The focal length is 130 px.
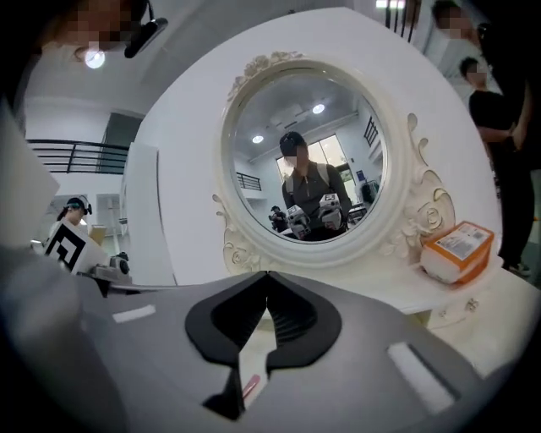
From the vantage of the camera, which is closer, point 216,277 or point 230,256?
point 230,256

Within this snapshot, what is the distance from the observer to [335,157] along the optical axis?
0.899 ft

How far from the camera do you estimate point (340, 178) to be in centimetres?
27.1

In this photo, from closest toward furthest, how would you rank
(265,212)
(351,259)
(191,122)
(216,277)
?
(351,259), (265,212), (216,277), (191,122)

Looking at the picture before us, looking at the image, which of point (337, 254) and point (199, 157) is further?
point (199, 157)

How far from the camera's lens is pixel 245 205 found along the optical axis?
395 millimetres

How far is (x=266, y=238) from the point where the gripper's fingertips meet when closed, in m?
0.225

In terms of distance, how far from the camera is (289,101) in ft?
1.026

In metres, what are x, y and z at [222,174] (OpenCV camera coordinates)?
(-0.156, -0.127, 0.399)

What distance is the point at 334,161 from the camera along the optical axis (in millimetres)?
276

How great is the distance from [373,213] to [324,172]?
0.480 feet

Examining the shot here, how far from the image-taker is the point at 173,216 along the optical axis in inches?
26.49

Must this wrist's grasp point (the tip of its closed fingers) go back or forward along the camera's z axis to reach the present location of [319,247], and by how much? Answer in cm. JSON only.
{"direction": "forward", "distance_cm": 17.1}

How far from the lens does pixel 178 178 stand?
2.025 ft

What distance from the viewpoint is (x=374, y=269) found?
22.5 cm

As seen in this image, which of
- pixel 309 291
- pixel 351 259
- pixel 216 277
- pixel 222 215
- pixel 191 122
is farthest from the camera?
pixel 191 122

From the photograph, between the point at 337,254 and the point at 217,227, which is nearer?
the point at 337,254

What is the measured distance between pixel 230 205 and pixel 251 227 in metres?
0.099

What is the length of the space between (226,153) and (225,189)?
0.433 ft

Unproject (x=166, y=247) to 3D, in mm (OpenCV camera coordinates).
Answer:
(-785, 261, 793)

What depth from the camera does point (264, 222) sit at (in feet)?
1.210

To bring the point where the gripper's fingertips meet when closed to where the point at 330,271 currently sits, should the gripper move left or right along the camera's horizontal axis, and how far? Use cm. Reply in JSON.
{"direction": "right", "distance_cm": 15.2}

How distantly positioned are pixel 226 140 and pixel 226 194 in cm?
19.4

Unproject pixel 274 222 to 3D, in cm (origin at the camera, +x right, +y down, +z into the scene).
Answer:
(1.2, 2.8, 35.5)

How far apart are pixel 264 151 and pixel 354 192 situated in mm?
272

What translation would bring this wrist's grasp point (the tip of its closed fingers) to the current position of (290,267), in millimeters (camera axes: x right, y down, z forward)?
(61, 91, 211)

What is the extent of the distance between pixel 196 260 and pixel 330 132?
0.746m
